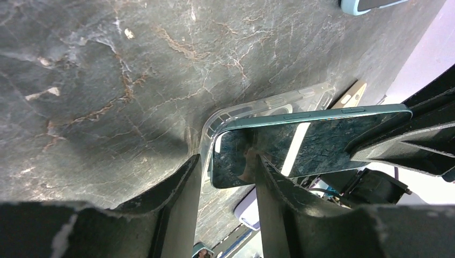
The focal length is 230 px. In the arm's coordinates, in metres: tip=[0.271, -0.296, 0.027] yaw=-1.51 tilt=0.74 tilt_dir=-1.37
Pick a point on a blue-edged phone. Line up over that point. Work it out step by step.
Blue-edged phone: at (305, 141)
Going straight down, the gripper lands at: (225, 156)
Error right in the image ≈ 0.052 m
Error up in the image ≈ -0.003 m
Image right, in the arm's axes = (cos(yaw), sin(yaw)) = (cos(-1.51), sin(-1.51)) = (0.061, -0.998)
Image up, in the arm's axes = (-sin(yaw), cos(yaw)) = (0.998, 0.061)
Move = error right · image right + error up · image up = 0.052 · (0.061, -0.998) + (-0.003) · (0.998, 0.061) = (0.000, -0.052) m
New position = tip + move = (0.271, -0.296) + (0.000, -0.052) = (0.271, -0.348) m
Length of the move = √(0.000² + (-0.052)²) = 0.052 m
Already lined up (within 0.02 m)? 0.052 ≥ 0.02, so no
